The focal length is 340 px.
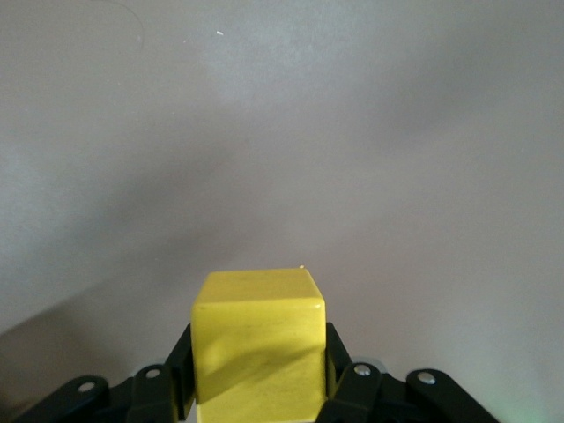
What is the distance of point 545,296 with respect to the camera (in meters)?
0.502

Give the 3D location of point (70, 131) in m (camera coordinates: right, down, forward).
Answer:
(-0.213, -0.081, 0.338)

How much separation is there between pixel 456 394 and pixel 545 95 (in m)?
0.444

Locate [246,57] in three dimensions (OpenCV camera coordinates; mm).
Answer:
(-38, -156, 341)

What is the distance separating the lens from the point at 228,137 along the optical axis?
1.190 feet

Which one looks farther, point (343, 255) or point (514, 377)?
point (514, 377)

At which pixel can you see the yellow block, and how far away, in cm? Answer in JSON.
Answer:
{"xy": [257, 343], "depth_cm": 12.1}

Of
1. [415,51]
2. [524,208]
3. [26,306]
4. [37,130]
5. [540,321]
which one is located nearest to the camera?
[37,130]

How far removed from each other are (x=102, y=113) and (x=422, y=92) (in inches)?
13.38

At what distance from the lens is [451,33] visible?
36.3 cm

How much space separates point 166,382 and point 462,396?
9.2cm

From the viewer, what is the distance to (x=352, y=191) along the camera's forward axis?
0.404 meters

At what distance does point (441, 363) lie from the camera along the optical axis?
51.4cm

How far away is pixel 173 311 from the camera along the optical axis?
1.373 feet

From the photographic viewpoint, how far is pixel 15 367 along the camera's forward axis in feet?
1.343

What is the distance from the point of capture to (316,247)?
420 millimetres

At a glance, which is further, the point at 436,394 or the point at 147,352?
the point at 147,352

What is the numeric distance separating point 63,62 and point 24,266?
224 millimetres
